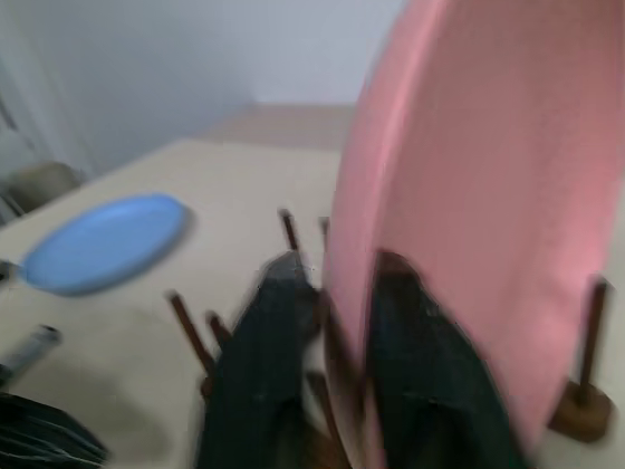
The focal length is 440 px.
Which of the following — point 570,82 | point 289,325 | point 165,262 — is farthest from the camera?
point 165,262

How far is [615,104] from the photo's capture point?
0.182 metres

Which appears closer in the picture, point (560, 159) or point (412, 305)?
point (412, 305)

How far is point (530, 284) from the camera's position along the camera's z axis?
193 mm

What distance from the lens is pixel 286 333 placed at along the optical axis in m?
0.066

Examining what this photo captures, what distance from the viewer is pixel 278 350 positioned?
0.210 feet

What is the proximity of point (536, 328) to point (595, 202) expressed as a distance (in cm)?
6.3

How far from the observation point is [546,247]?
197 millimetres

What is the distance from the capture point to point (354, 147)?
75 mm

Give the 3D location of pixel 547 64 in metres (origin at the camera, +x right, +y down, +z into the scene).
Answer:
(0.082, -0.060, 0.157)

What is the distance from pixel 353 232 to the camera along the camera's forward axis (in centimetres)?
7.2

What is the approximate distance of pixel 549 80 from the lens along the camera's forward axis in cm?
16.3

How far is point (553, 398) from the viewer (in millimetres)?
194

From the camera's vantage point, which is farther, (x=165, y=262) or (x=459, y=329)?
(x=165, y=262)

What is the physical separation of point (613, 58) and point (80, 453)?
27.0cm

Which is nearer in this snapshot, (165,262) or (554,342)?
(554,342)

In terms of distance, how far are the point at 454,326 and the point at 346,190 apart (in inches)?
1.10

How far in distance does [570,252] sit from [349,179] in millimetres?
169

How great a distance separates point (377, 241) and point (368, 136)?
17 millimetres

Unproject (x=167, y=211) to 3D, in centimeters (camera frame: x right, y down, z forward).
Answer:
(-18.6, -2.9, 55.7)

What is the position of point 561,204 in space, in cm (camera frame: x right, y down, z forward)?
(10.9, -1.3, 19.7)

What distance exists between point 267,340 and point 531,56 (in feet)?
0.450

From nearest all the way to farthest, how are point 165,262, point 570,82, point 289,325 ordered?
point 289,325 → point 570,82 → point 165,262
